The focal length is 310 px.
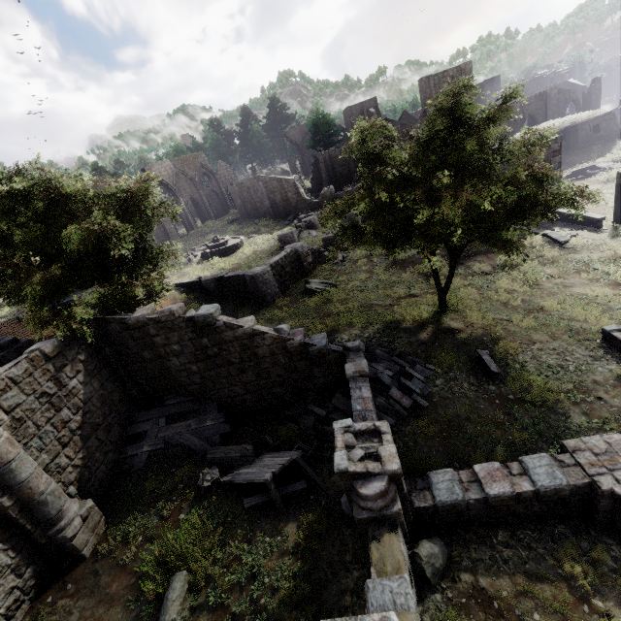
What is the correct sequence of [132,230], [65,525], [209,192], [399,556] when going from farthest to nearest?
[209,192] → [132,230] → [65,525] → [399,556]

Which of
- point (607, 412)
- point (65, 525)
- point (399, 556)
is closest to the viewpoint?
point (399, 556)

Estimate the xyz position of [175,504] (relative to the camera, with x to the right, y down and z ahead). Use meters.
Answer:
(-4.17, 5.97, 9.57)

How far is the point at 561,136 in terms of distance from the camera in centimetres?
2150

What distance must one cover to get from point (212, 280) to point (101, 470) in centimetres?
1495

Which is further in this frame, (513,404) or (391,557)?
(513,404)

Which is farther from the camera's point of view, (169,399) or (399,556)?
(169,399)

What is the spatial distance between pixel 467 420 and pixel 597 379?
4.76 metres

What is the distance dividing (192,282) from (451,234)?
20.1m

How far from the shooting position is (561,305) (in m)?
14.7

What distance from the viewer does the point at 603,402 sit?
392 inches

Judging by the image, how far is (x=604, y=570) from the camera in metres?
6.51

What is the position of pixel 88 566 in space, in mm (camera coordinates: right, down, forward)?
(-6019, 6941, 8430)

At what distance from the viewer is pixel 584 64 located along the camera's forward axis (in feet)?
214

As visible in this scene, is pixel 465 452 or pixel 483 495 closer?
pixel 483 495

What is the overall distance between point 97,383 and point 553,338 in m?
17.7

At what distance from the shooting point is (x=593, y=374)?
1089 centimetres

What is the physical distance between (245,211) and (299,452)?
4110 cm

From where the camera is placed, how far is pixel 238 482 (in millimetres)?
9398

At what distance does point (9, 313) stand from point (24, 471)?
3030cm

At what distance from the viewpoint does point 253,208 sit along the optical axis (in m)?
44.1

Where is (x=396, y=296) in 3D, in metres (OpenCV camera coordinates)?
(5.18, -0.85, 18.72)

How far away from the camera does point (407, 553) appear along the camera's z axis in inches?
258
